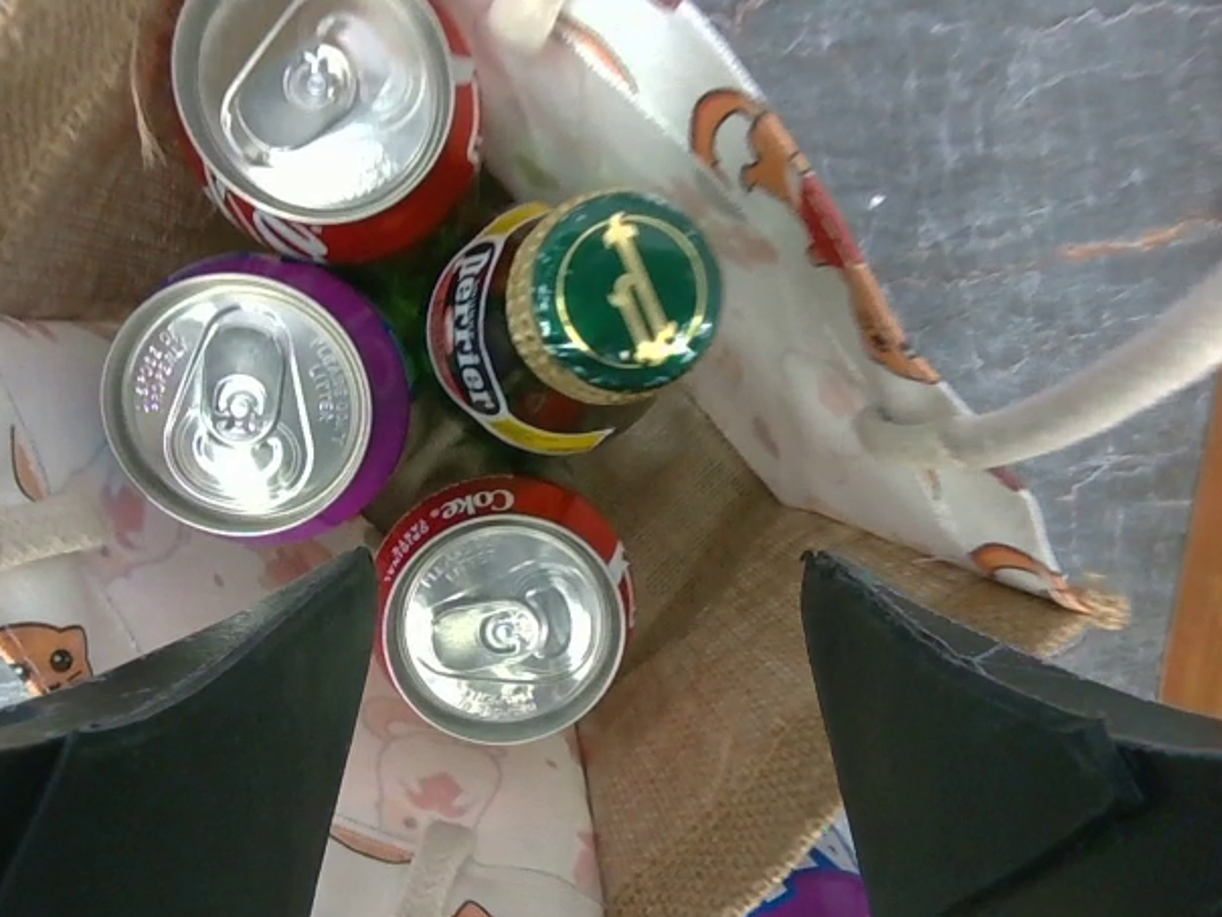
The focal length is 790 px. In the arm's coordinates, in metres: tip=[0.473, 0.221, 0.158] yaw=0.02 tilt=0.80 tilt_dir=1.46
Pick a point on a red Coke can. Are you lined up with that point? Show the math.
Red Coke can: pixel (500, 610)
Where the gripper would land, going straight down: (571, 553)
Gap right in the picture ~ -0.015 m
Gap up in the picture ~ -0.013 m
Picture right, in the arm's axes = (cos(yaw), sin(yaw)) = (cos(0.02), sin(0.02)) = (1.000, 0.020)
Picture up, in the arm's axes = (-sin(yaw), cos(yaw)) = (-0.020, 1.000)
Move = gap right * picture right + gap up * picture up = -0.015 * (1.000, 0.020) + (-0.013) * (-0.020, 1.000) = (-0.015, -0.013) m
New position = tip + move = (0.473, 0.221) + (-0.015, -0.013) = (0.458, 0.208) m
Distance to move = sqrt((-0.015)**2 + (-0.013)**2) = 0.01985 m
Lined up (within 0.02 m)? 0.01985 < 0.02, so yes
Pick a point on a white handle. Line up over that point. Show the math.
White handle: pixel (1081, 393)
Where the gripper would land, going straight down: (571, 553)
Gap right in the picture ~ 0.068 m
Gap up in the picture ~ 0.034 m
Picture right, in the arm's axes = (cos(yaw), sin(yaw)) = (cos(0.02), sin(0.02)) = (1.000, 0.020)
Picture up, in the arm's axes = (-sin(yaw), cos(yaw)) = (-0.020, 1.000)
Move = gap right * picture right + gap up * picture up = 0.068 * (1.000, 0.020) + 0.034 * (-0.020, 1.000) = (0.067, 0.035) m
New position = tip + move = (0.473, 0.221) + (0.067, 0.035) = (0.540, 0.256) m
Distance to move = sqrt(0.067**2 + 0.035**2) = 0.076 m
Already lined up (within 0.02 m)? 0.076 >= 0.02, so no
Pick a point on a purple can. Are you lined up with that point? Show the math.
Purple can: pixel (253, 405)
Where the gripper would land, going straight down: (571, 553)
Gap right in the picture ~ -0.065 m
Gap up in the picture ~ 0.032 m
Picture right, in the arm's axes = (cos(yaw), sin(yaw)) = (cos(0.02), sin(0.02)) = (1.000, 0.020)
Picture up, in the arm's axes = (-sin(yaw), cos(yaw)) = (-0.020, 1.000)
Move = gap right * picture right + gap up * picture up = -0.065 * (1.000, 0.020) + 0.032 * (-0.020, 1.000) = (-0.066, 0.031) m
New position = tip + move = (0.473, 0.221) + (-0.066, 0.031) = (0.407, 0.252) m
Distance to move = sqrt((-0.066)**2 + 0.031**2) = 0.073 m
Lined up (within 0.02 m)? 0.073 >= 0.02, so no
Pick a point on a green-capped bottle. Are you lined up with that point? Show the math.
Green-capped bottle: pixel (607, 292)
Where the gripper would land, going straight down: (571, 553)
Gap right in the picture ~ -0.004 m
Gap up in the picture ~ 0.045 m
Picture right, in the arm's axes = (cos(yaw), sin(yaw)) = (cos(0.02), sin(0.02)) = (1.000, 0.020)
Picture up, in the arm's axes = (-sin(yaw), cos(yaw)) = (-0.020, 1.000)
Move = gap right * picture right + gap up * picture up = -0.004 * (1.000, 0.020) + 0.045 * (-0.020, 1.000) = (-0.005, 0.045) m
New position = tip + move = (0.473, 0.221) + (-0.005, 0.045) = (0.468, 0.266) m
Distance to move = sqrt((-0.005)**2 + 0.045**2) = 0.045 m
Lined up (within 0.02 m)? 0.045 >= 0.02, so no
